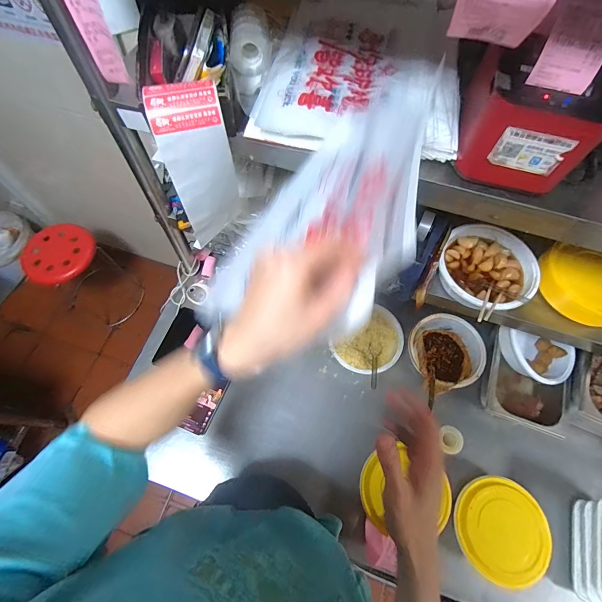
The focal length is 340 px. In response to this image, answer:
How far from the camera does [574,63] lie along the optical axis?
12.75 inches

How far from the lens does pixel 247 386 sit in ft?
2.597

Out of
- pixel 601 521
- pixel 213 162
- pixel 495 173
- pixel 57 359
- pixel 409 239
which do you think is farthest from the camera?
pixel 57 359

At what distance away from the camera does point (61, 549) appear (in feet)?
0.867

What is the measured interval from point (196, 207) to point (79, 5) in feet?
0.780

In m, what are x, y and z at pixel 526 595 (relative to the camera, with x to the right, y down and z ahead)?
(0.436, 0.569, 0.652)

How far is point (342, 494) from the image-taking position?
71.6cm

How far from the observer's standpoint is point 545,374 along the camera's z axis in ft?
2.382

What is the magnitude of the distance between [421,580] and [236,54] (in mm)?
667

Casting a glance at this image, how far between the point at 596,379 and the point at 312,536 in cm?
78.4

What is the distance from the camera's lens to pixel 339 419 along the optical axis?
30.56 inches

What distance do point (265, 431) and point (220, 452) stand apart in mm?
108

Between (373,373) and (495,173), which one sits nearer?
(495,173)

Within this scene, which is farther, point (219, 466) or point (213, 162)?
point (219, 466)

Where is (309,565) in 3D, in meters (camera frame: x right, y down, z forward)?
(0.010, 0.329, 0.419)

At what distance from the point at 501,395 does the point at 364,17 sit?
30.66 inches

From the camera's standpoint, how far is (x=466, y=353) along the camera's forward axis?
76.8cm

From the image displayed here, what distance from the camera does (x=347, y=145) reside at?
401mm

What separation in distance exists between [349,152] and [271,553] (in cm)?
48.8

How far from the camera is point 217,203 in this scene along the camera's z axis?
1.599 feet

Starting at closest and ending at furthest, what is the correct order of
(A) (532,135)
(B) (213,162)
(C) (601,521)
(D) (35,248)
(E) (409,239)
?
(E) (409,239), (A) (532,135), (B) (213,162), (C) (601,521), (D) (35,248)

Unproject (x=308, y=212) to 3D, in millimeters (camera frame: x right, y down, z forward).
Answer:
(9, -102, 390)

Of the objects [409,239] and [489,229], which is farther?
[489,229]
